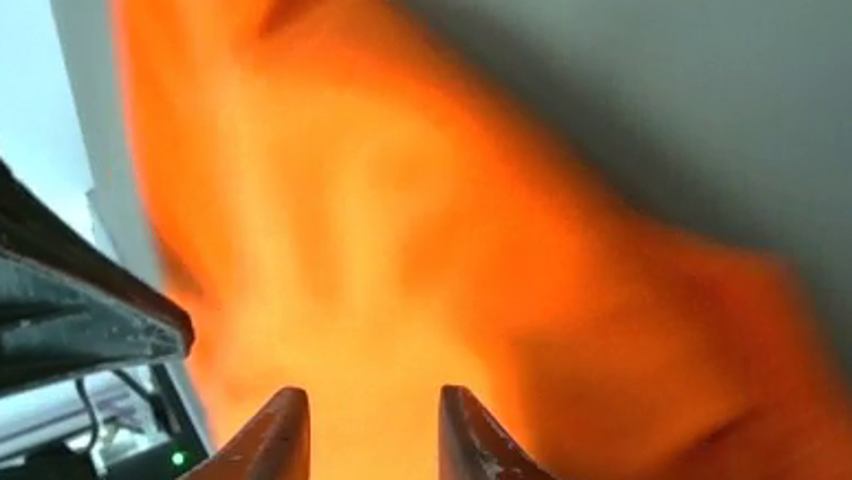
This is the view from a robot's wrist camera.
gap fingertips the orange cloth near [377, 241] - 31 mm
